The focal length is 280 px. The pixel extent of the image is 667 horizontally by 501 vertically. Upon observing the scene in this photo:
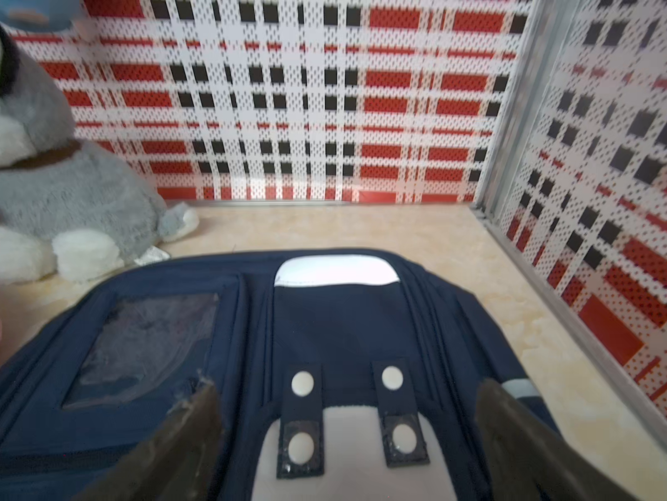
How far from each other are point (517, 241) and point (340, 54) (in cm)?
37.9

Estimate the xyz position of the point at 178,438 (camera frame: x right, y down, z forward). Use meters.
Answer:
(-0.043, 0.049, 0.079)

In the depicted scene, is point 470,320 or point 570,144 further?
point 570,144

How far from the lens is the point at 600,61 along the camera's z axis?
29.5 centimetres

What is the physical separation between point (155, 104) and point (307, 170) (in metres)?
0.25

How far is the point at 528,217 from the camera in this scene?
1.341 ft

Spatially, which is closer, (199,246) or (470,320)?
(470,320)

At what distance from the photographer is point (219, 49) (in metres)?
0.40

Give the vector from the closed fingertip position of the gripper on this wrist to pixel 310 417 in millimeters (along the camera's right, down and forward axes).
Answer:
(-17, 46, 79)

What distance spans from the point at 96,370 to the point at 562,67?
0.55m

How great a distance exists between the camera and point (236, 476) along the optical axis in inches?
5.96

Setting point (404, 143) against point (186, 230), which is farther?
point (404, 143)

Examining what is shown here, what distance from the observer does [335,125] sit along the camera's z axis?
0.46 m

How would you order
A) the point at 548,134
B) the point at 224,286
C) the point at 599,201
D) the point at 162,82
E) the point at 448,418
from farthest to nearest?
1. the point at 162,82
2. the point at 548,134
3. the point at 599,201
4. the point at 224,286
5. the point at 448,418

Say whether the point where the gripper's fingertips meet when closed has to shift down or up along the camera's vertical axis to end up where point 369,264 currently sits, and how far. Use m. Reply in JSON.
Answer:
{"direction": "up", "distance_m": 0.038}

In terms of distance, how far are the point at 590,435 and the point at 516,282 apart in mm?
171

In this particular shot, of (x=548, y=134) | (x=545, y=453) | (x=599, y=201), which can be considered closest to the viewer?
(x=545, y=453)

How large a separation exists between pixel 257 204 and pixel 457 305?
356 millimetres

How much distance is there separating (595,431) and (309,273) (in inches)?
9.93

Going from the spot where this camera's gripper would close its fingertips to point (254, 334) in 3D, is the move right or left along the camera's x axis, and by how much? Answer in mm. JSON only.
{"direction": "left", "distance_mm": 64}

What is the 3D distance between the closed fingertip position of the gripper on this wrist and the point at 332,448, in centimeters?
9.0

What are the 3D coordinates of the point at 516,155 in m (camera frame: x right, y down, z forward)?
(0.282, -0.136, 0.421)

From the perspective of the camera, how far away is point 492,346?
21.5cm

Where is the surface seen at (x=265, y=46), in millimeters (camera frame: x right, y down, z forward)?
(-96, -272, 401)

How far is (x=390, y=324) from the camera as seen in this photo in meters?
0.23

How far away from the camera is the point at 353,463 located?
0.16m

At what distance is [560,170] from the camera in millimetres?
353
